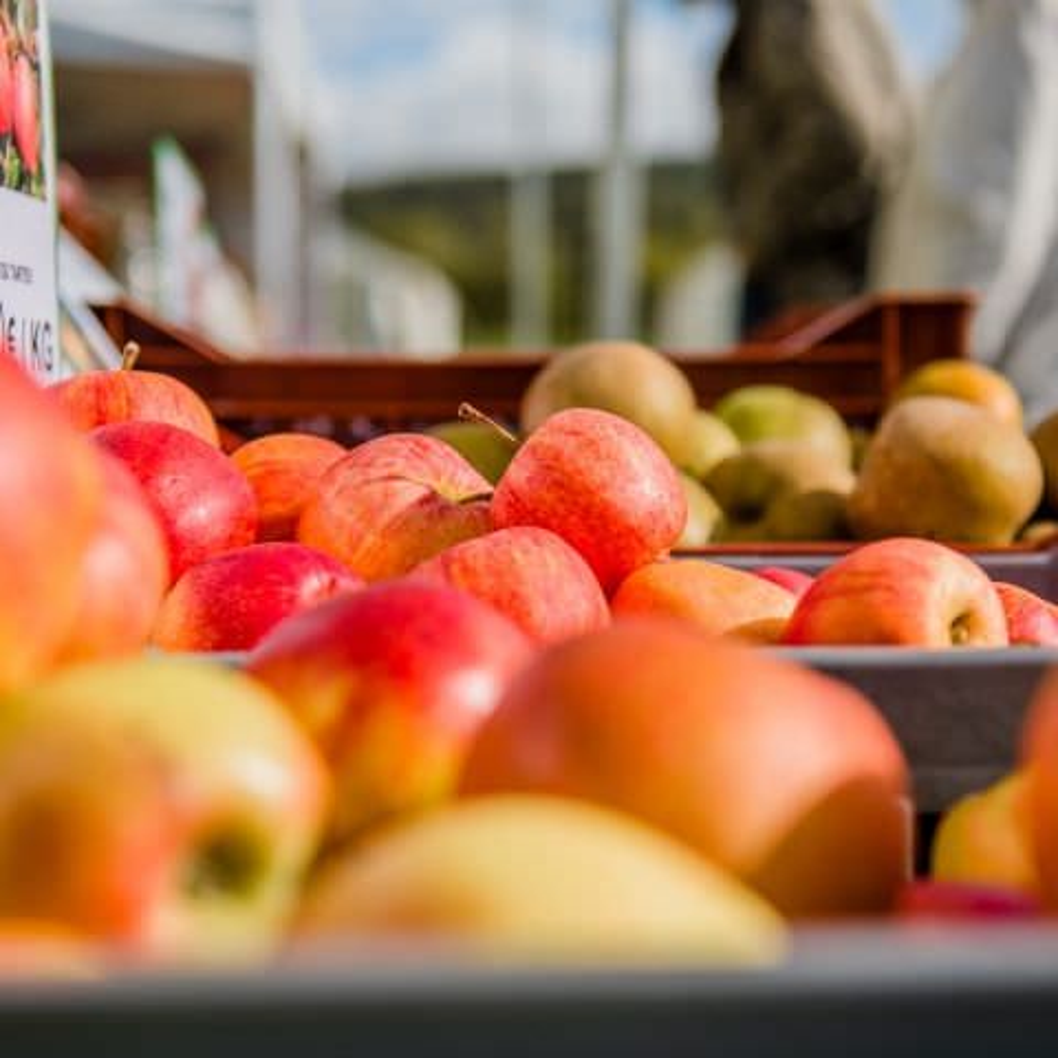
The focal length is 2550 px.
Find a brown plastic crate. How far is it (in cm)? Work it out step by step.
Pixel: (497, 380)
Edges: (146, 366), (966, 347)
Apparent span = sqrt((966 - 146)^2 + (366 - 347)^2) = 820 px
True span: about 50.0 cm
Depth = focal length * true span / apparent span = 2550 * 50.0 / 820 = 155.5 cm
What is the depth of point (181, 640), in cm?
89.0
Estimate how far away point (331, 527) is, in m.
0.980
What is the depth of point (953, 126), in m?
2.101
